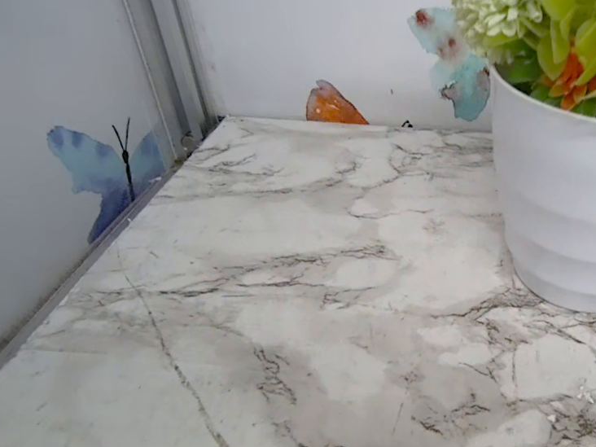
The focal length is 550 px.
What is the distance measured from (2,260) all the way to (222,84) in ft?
0.72

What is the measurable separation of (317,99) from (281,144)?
0.07m

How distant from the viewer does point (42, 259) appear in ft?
1.41

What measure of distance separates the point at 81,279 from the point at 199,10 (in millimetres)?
243

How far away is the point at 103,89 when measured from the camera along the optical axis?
476 mm

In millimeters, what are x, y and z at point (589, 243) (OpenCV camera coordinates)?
(136, 8, 236)

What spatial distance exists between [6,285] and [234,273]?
14.0cm

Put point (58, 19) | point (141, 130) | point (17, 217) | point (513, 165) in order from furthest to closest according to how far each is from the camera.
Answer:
point (141, 130) → point (58, 19) → point (17, 217) → point (513, 165)

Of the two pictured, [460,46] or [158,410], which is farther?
[460,46]

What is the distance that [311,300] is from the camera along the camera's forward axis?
32.3 cm

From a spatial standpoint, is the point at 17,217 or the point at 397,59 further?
the point at 397,59

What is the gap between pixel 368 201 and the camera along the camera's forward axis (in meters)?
0.39

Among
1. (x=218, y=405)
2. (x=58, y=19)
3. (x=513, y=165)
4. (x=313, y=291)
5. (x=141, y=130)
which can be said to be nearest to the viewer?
(x=513, y=165)

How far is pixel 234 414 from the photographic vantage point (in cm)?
27.2

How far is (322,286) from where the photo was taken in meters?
0.33

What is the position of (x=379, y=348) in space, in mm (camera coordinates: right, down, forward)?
(42, 61, 284)

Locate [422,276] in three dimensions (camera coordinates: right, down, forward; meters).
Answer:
(0.073, 0.029, 0.321)

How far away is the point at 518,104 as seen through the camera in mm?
229

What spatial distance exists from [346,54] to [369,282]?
0.23 meters

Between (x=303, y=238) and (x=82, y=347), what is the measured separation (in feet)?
0.41

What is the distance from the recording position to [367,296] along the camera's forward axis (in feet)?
1.04

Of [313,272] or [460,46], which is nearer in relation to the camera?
[313,272]

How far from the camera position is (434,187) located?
15.56 inches
